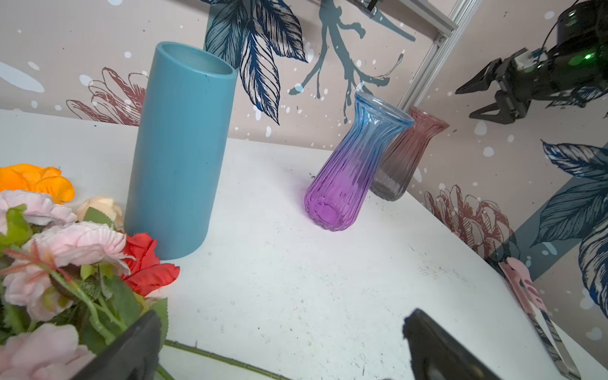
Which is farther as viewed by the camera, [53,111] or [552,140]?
[552,140]

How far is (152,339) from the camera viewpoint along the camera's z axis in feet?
0.284

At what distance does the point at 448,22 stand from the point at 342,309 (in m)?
0.746

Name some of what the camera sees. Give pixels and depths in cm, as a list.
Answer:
- blooms (42, 238): 16.6 cm

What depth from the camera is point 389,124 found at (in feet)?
1.251

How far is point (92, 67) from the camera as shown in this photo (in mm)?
403

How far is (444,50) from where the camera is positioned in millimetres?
761

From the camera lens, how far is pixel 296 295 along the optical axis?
340 mm

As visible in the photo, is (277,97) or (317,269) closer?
(317,269)

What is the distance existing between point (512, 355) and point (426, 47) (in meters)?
0.724

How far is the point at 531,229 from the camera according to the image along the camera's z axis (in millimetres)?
631

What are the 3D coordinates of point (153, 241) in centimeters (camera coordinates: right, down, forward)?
(-15.4, 4.9, 24.5)

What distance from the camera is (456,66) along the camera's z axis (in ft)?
2.454

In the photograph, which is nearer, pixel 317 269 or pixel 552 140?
pixel 317 269

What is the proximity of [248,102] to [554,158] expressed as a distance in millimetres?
692

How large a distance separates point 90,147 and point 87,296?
1.022 ft

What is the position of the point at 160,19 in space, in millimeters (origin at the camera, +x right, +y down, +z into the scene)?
(-259, -288, 417)

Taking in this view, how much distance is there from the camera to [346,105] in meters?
0.760
